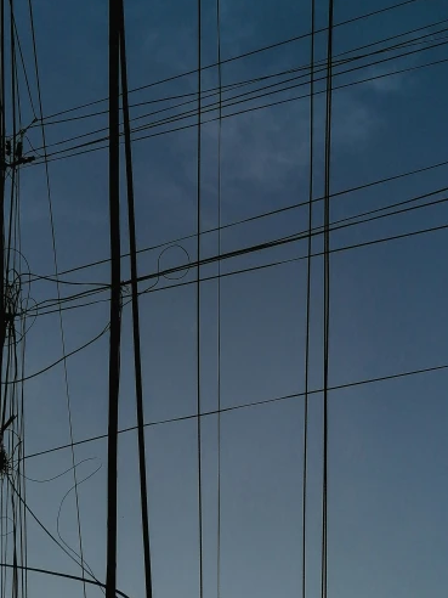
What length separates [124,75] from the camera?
3.81m

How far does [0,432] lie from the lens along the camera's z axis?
4.46 metres

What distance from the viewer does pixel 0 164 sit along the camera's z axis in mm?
4560

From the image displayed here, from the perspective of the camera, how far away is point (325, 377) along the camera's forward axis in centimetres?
486

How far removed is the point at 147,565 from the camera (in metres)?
3.53

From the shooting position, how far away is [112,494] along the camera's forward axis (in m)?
3.38

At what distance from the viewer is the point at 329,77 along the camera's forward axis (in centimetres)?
501

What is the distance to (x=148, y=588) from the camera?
3.58m

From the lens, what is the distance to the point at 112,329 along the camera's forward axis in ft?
12.0
